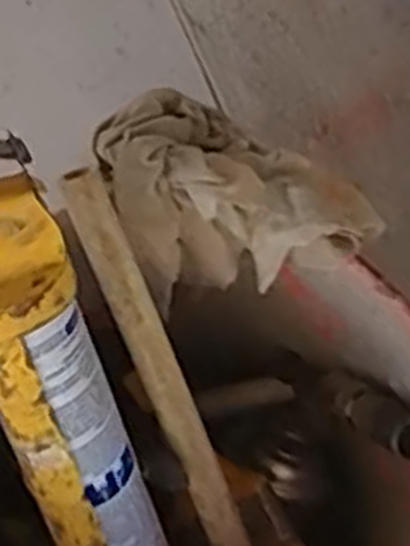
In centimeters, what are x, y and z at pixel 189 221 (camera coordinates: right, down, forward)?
(-0.8, -2.5, 47.1)

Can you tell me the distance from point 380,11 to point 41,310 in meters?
0.576

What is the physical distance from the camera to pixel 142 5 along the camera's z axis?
2.850ft

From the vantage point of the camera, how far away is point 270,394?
62.5 centimetres

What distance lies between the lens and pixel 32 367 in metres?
0.412

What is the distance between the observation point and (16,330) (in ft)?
1.300

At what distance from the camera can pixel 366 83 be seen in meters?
0.835

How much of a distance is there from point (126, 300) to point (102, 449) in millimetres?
71

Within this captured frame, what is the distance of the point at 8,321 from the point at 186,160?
0.391 feet

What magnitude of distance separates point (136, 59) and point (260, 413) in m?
0.349

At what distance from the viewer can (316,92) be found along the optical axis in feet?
2.735

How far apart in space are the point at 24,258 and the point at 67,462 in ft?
0.342

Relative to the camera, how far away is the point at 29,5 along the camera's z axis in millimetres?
856

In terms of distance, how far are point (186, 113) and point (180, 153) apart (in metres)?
0.042

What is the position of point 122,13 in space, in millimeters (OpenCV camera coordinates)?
(-73, -230, 861)

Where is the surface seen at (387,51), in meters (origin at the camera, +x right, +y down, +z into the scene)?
(0.158, -0.192, 0.842)

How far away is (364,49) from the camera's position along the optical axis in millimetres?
841

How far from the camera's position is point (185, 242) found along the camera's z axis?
1.588ft
